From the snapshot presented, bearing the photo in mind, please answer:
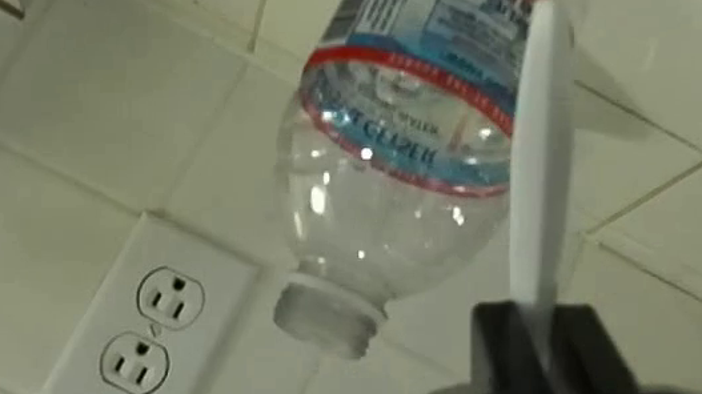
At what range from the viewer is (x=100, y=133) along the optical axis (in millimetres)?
526

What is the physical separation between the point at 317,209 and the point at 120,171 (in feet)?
1.02

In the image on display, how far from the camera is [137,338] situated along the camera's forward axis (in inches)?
19.58

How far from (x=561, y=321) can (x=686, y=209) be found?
14.61 inches

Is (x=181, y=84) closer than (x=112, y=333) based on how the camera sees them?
No

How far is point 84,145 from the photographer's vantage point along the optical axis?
522 mm

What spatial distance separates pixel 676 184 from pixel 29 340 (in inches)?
13.06

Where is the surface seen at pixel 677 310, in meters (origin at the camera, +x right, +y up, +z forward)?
(0.194, -0.068, 0.574)

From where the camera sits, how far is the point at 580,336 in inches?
5.96

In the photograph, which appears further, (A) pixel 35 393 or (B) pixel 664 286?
(B) pixel 664 286

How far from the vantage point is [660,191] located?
496 mm

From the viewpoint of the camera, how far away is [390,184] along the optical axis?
0.23 meters

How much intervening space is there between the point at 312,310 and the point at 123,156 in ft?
1.03

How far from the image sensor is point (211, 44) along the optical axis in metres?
0.56

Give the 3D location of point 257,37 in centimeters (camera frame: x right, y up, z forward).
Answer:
(-5.1, 8.6, 53.7)

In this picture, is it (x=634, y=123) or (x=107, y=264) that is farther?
(x=107, y=264)

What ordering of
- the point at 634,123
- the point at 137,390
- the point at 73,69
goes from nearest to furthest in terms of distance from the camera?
the point at 634,123 → the point at 137,390 → the point at 73,69

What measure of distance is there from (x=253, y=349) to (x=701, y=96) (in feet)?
0.83

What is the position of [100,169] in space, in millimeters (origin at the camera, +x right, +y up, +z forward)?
(-132, 14, 520)

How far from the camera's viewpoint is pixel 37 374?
19.09 inches

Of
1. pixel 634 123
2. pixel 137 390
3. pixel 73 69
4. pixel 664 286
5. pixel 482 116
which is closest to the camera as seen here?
pixel 482 116

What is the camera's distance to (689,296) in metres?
0.58

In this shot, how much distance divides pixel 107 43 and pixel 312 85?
0.33 m
